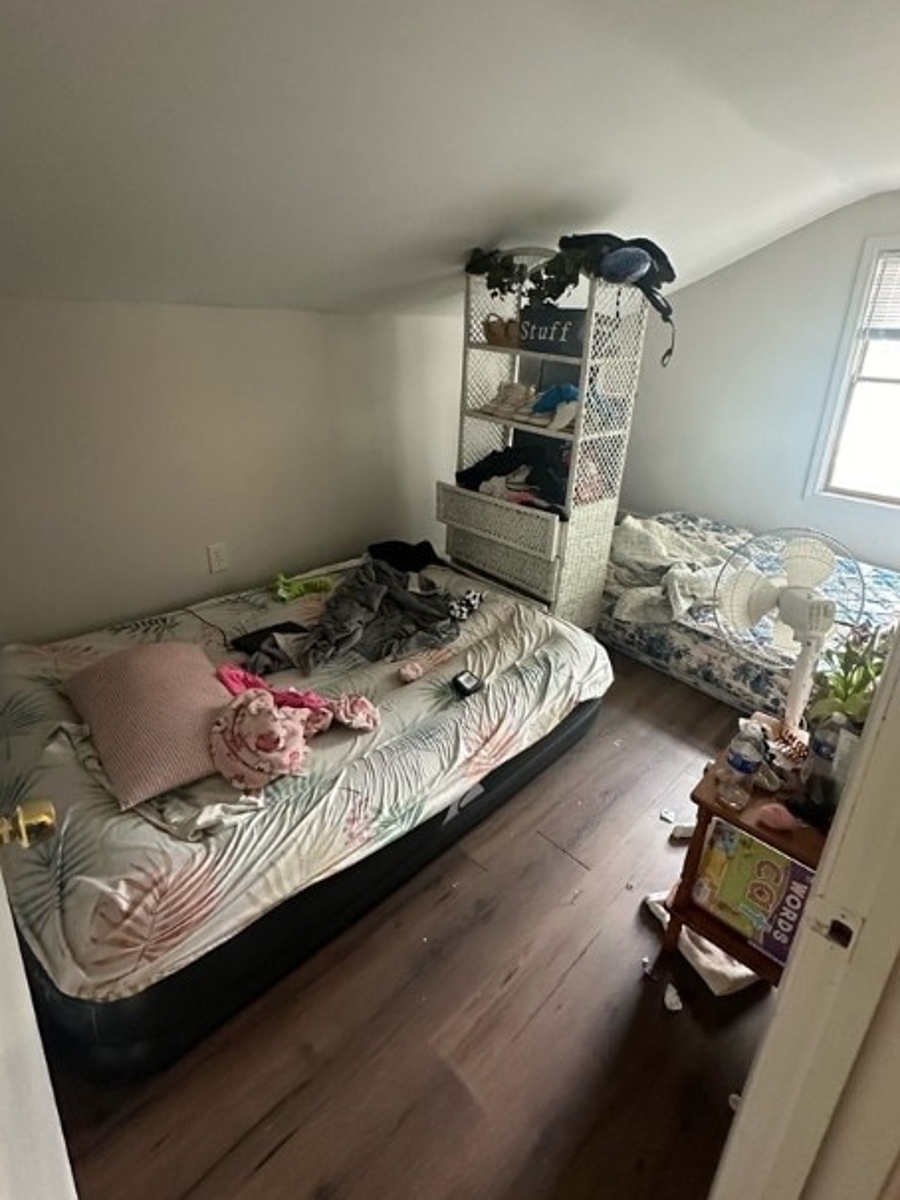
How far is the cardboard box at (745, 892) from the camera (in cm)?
137.5
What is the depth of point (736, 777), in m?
1.379
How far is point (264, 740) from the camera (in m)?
1.531
